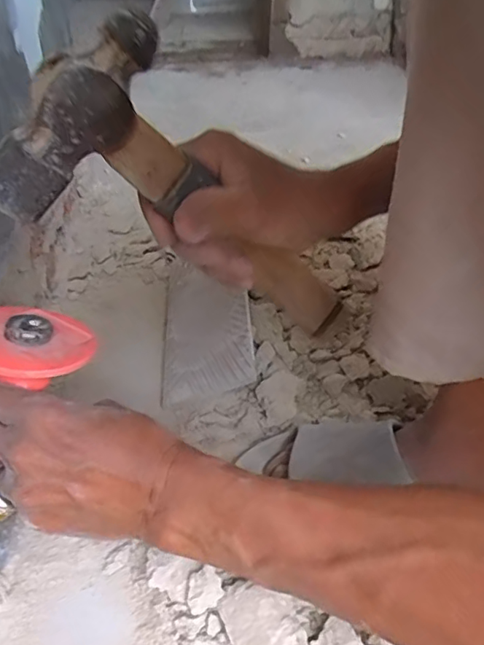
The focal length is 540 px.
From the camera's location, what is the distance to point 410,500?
23.6 centimetres

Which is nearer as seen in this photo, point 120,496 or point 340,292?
point 120,496

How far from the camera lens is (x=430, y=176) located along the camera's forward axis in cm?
25.5

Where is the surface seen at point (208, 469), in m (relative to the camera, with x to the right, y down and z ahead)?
(-0.017, 0.077, 0.286)

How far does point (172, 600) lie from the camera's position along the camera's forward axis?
1.224 ft

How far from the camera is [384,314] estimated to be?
0.308m

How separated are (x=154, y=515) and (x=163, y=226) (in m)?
0.161

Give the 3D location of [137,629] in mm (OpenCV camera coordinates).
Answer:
(-71, 207, 369)

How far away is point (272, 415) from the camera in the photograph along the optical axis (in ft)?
1.628

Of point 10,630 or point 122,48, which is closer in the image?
point 122,48

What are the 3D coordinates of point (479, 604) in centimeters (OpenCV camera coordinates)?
(8.6, 10.2, 19.7)

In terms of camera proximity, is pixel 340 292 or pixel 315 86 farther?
pixel 315 86

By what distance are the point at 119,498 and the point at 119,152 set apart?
0.179 metres

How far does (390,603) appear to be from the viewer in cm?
21.6

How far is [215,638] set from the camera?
0.358m

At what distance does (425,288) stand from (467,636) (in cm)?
16.6

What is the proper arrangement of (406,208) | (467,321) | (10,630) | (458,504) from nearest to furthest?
(458,504) → (406,208) → (467,321) → (10,630)

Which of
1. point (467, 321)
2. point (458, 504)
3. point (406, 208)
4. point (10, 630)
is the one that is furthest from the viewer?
point (10, 630)

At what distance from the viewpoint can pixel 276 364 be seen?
1.743ft

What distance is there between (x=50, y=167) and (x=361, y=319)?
432 millimetres

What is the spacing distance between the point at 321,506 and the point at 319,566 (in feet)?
0.082

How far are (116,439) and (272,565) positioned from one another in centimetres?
10.5

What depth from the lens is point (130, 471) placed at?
293 millimetres
